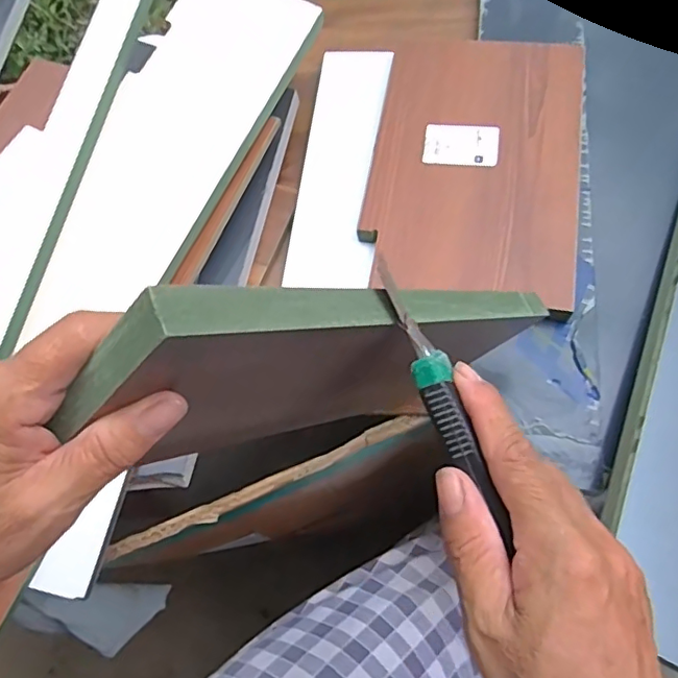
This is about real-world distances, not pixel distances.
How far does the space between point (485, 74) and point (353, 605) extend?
468 millimetres

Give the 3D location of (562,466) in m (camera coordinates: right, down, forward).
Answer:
(0.150, 0.085, 0.393)

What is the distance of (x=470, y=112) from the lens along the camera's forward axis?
19.90 inches

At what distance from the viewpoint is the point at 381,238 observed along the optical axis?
46.0cm

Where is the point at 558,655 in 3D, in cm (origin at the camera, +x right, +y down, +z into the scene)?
(6.9, 9.9, 18.5)

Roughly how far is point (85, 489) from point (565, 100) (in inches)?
18.93

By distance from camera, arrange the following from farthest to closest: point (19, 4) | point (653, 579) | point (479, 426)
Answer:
point (19, 4) > point (653, 579) > point (479, 426)

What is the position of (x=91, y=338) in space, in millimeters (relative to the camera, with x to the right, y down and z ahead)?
(-79, 0, 188)

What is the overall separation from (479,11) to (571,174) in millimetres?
231

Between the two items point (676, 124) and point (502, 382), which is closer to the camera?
point (502, 382)

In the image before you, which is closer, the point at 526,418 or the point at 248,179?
the point at 526,418

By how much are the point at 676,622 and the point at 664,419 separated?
14.6 cm

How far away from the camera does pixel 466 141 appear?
493 mm

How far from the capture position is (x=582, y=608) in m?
0.190

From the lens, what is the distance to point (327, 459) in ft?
1.429

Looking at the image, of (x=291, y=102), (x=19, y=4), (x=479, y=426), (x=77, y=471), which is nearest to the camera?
(x=77, y=471)

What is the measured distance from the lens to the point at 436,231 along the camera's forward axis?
45.9 cm

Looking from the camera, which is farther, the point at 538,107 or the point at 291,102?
the point at 291,102

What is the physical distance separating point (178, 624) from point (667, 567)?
820mm

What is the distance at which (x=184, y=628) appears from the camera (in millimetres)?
965

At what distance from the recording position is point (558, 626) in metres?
0.188

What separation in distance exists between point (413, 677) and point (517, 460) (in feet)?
0.978

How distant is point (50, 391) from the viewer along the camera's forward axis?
0.613ft
